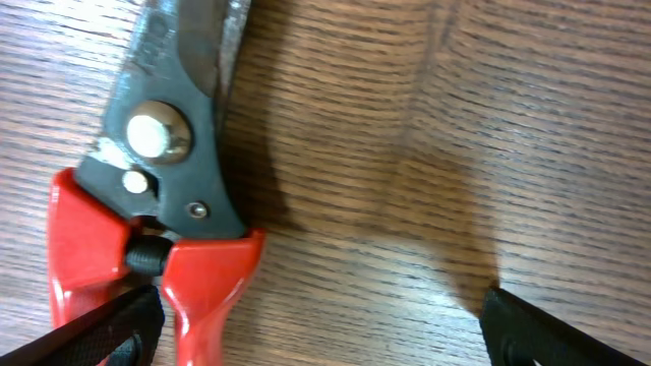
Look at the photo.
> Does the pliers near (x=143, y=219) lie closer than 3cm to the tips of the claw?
no
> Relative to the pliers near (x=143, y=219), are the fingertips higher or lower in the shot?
lower
